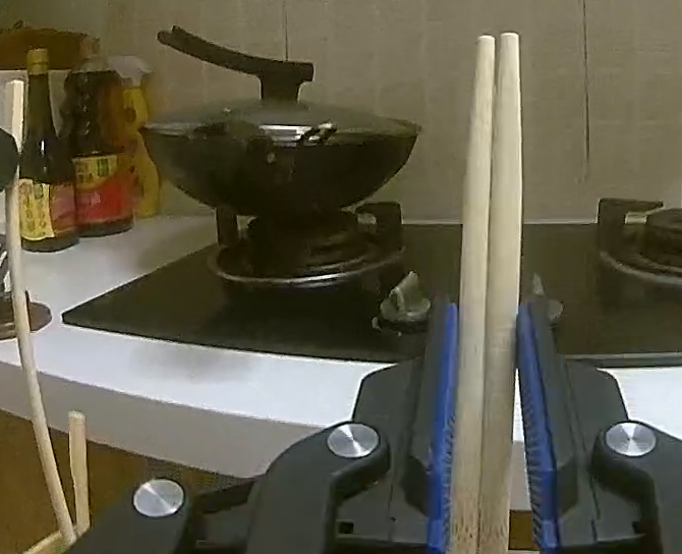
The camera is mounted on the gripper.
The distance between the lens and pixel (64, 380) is 43.6cm.
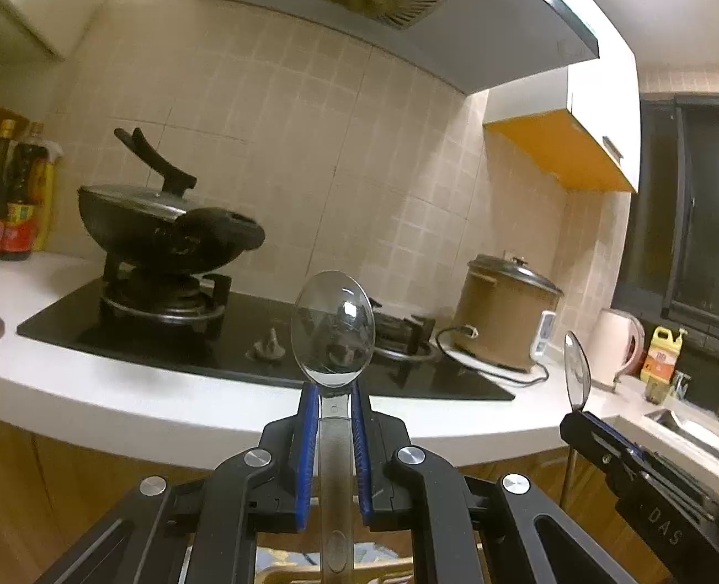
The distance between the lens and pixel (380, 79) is 82.1cm.
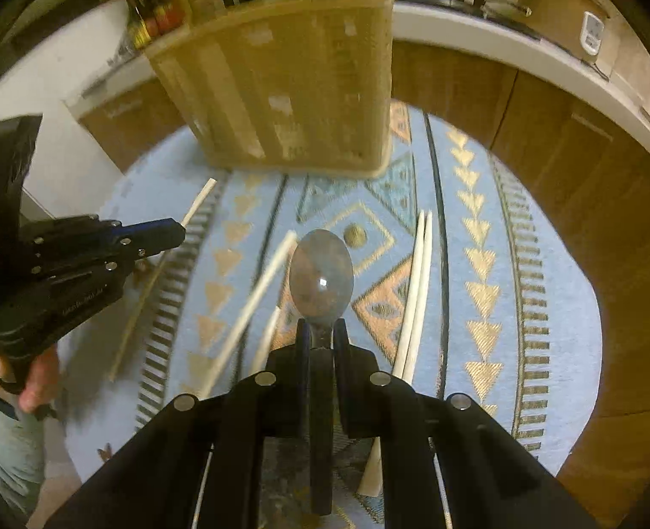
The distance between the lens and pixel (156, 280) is 20.0cm.
